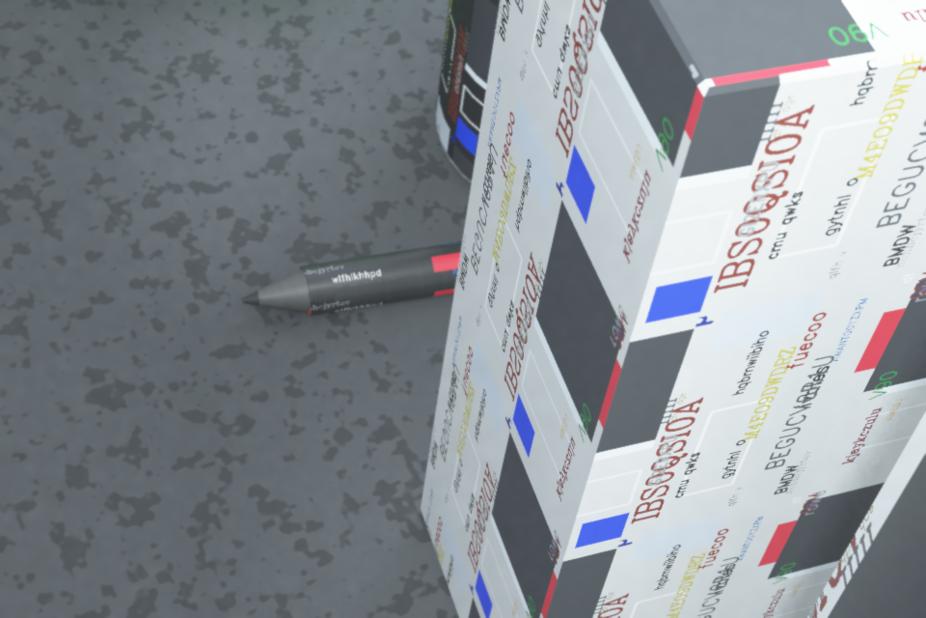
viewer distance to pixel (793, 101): 20.3cm
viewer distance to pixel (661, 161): 21.2cm
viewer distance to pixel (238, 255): 42.8cm
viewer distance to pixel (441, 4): 49.7cm
